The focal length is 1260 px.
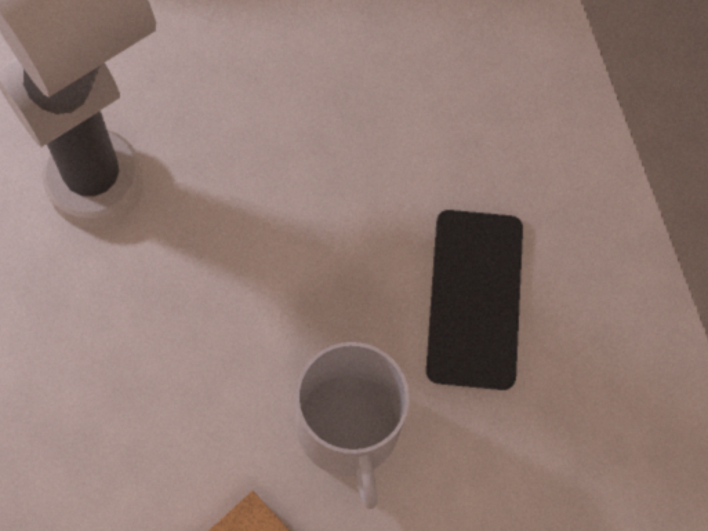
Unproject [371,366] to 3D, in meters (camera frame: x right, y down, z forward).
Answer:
(0.015, 0.083, 1.041)

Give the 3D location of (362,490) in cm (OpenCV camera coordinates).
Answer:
(0.7, 18.4, 103.2)

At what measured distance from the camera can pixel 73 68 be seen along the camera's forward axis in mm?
686

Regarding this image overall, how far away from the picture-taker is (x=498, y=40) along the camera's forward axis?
1.21 meters

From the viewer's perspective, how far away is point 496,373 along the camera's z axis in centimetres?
109.3

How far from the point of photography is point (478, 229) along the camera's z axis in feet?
3.73

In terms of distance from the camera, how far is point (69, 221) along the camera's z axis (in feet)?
3.68

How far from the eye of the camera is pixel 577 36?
3.979 feet

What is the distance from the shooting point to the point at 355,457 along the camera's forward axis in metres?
0.98

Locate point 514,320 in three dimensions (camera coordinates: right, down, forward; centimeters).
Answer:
(13.9, 4.8, 110.9)

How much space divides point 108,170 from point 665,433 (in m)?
0.53

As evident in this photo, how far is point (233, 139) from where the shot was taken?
116.4 centimetres

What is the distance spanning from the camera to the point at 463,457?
42.38 inches

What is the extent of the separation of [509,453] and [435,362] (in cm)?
9.9
